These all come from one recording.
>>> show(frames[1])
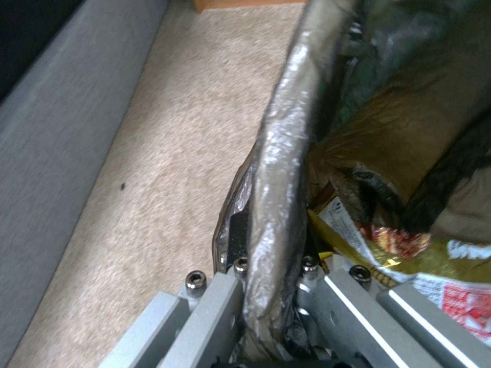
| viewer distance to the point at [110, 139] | 61.9 centimeters |
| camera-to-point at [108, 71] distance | 59.0 centimeters |
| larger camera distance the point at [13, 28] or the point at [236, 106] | the point at [236, 106] |
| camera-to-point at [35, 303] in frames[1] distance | 48.2 centimeters |
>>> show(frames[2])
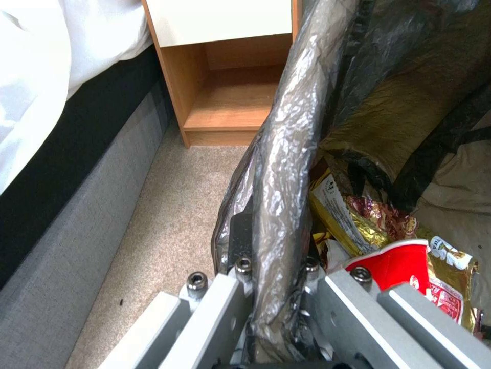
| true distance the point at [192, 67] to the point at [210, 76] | 12.9 centimeters |
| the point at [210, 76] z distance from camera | 106.5 centimeters |
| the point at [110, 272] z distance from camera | 72.0 centimeters |
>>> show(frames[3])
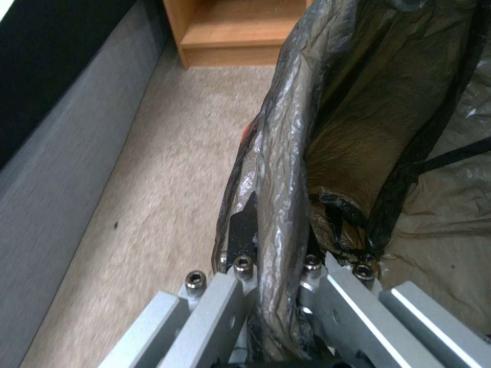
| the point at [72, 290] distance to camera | 56.0 centimeters |
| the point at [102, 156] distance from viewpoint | 66.5 centimeters |
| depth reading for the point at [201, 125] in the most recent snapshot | 73.9 centimeters |
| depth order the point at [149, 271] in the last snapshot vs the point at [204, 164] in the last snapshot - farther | the point at [204, 164] in the last snapshot |
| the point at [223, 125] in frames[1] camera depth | 57.4 centimeters |
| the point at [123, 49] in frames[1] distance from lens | 62.9 centimeters |
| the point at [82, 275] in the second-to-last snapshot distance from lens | 63.0 centimeters |
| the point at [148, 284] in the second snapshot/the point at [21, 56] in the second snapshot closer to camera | the point at [21, 56] in the second snapshot |
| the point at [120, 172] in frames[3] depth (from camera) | 70.1 centimeters |
